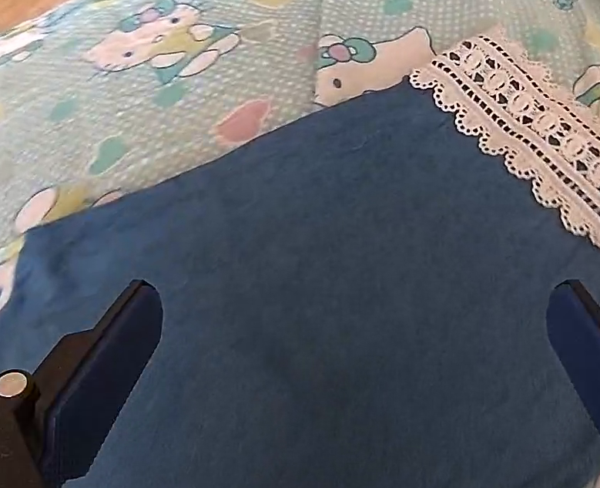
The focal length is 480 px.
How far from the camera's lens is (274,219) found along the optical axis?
0.220m

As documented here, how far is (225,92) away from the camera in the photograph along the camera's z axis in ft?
0.941

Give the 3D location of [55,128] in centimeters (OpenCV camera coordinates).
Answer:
(-17.0, -7.1, 28.9)

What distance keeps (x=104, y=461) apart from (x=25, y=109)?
10.10 inches

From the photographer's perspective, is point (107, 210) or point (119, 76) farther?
point (119, 76)

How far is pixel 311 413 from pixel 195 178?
130 mm

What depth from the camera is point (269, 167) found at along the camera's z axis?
0.773 ft

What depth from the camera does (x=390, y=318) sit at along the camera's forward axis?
19.1 centimetres

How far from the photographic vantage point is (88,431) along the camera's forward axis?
78 mm

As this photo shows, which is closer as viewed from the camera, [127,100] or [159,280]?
[159,280]

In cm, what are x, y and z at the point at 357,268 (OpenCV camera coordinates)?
(2.5, 1.1, 20.3)

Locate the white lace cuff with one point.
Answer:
(575,183)

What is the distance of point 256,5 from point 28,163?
20.5 cm

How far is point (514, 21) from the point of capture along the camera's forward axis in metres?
0.280

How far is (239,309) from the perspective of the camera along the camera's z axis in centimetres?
20.1

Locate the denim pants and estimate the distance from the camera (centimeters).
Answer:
[321,329], 19.3 centimeters

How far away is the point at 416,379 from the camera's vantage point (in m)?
0.179

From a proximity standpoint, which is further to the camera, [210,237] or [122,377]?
[210,237]

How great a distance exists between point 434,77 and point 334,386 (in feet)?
0.563

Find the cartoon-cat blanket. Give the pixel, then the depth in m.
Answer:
[167,67], 0.306 m
